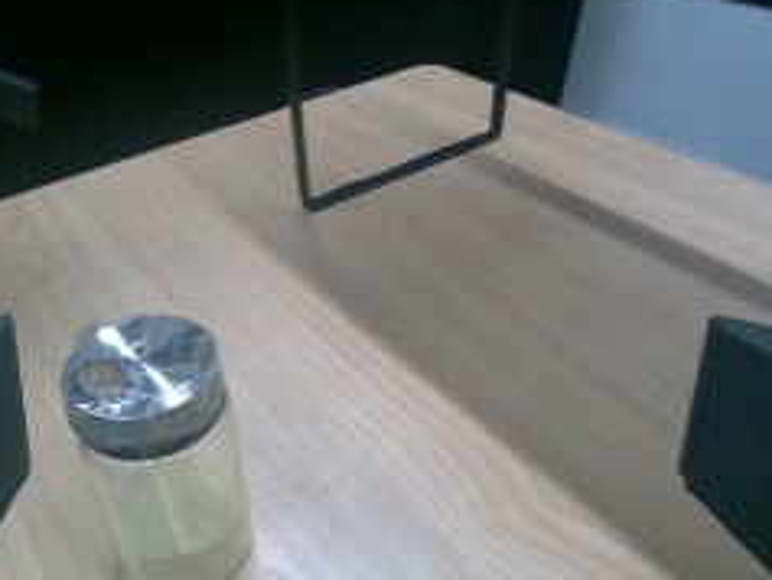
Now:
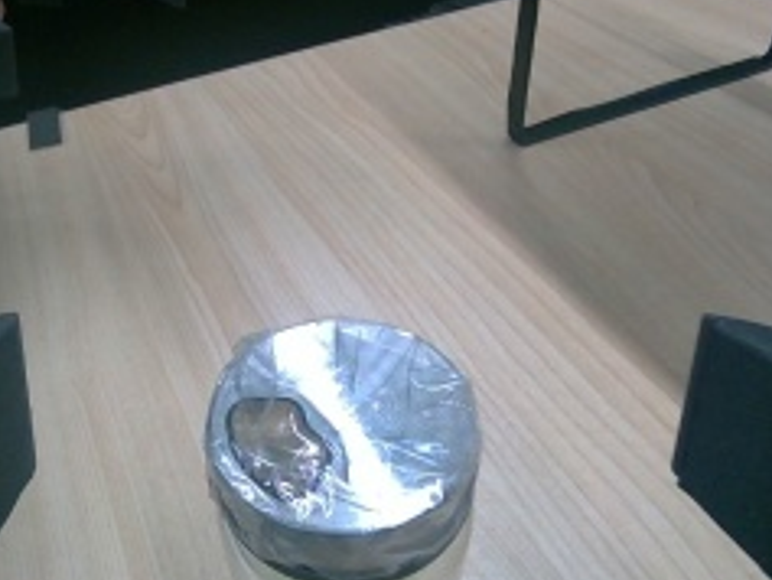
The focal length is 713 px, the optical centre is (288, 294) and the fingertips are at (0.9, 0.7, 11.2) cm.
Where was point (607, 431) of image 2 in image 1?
[364, 397]
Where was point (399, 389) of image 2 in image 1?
[173, 344]
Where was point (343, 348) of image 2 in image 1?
[138, 327]
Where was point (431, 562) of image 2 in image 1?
[201, 437]
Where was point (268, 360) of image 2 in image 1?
[97, 340]
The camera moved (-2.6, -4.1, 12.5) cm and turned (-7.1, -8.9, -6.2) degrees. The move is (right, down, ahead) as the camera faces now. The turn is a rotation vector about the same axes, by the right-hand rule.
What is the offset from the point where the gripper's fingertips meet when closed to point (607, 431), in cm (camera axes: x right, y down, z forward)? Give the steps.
Same point in image 1: (364, 397)
Lens distortion: small
Without the rotation = (364, 397) rotated by (7.1, 8.9, 6.2) degrees = (470, 323)
Disparity in x = 470 - 607 = -137 px
Pixels from centre = 470 - 288 = 182 px
Depth = (focal length * move right - pixels from centre * move ahead) / disparity = (713 * (-2.6) - 182 * 12.5) / (-137) = (-1853.8 - 2275) / (-137) = -4128.8 / (-137) = 30.1 cm
Right of the camera = (x - centre x) * depth / focal length = (607 - 288) * 30.1 / 713 = 13.5 cm
Down from the camera = (y - centre y) * depth / focal length = (431 - 294) * 30.1 / 713 = 5.8 cm
From the fingertips = (right, down, depth) - fingertips = (13.5, 5.8, 30.1) - (0.9, 0.7, 11.2) = (12.6, 5.1, 18.9) cm
Would closing now pinch that exact spot? no
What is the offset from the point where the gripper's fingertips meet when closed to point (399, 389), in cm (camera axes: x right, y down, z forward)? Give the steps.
Same point in image 1: (173, 344)
Lens distortion: small
Without the rotation = (173, 344) rotated by (7.1, 8.9, 6.2) degrees = (285, 249)
Disparity in y = 249 - 389 = -140 px
Pixels from centre = 249 - 294 = -45 px
Depth = (focal length * move down - pixels from centre * move ahead) / disparity = (713 * (-4.1) - (-45) * 12.5) / (-140) = (-2923.3 - (-562.5)) / (-140) = -2360.8 / (-140) = 16.9 cm
Right of the camera = (x - centre x) * depth / focal length = (399 - 288) * 16.9 / 713 = 2.6 cm
Down from the camera = (y - centre y) * depth / focal length = (389 - 294) * 16.9 / 713 = 2.3 cm
From the fingertips = (right, down, depth) - fingertips = (2.6, 2.3, 16.9) - (0.9, 0.7, 11.2) = (1.7, 1.6, 5.7) cm
Would closing now pinch that exact spot? no
